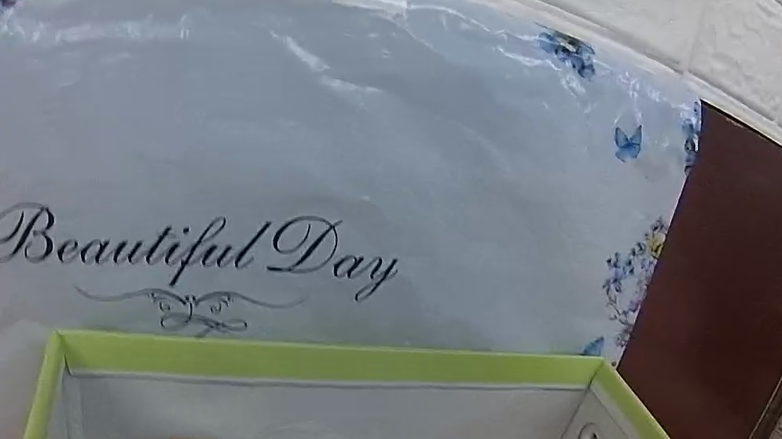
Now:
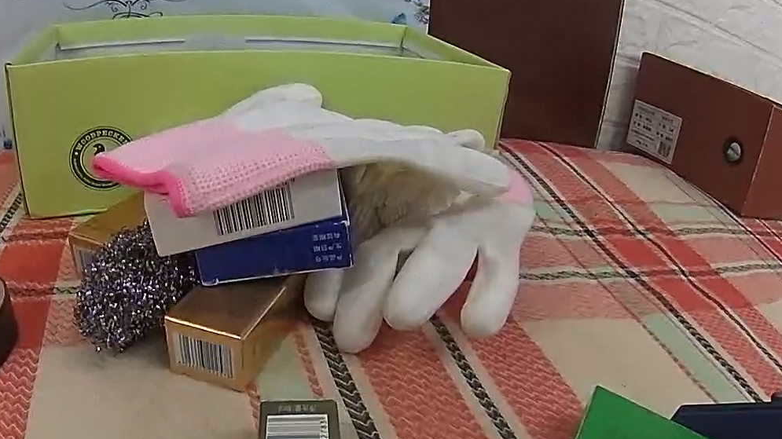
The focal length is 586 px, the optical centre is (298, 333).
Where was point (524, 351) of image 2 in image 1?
out of view
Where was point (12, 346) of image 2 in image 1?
out of view
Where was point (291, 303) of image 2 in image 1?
out of view
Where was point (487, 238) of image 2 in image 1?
out of view
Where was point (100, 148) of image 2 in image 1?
out of view
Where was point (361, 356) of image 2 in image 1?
out of view
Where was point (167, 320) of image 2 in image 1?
out of view
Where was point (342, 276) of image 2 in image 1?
out of view
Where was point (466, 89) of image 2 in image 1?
out of view
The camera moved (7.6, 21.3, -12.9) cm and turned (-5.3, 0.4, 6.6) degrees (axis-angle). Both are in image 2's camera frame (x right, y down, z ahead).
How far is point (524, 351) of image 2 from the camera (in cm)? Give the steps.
In image 1: out of view, so can't triangulate
Depth ≈ 23.4 cm
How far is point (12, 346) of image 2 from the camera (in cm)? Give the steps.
In image 1: out of view, so can't triangulate
Depth ≈ 20.8 cm
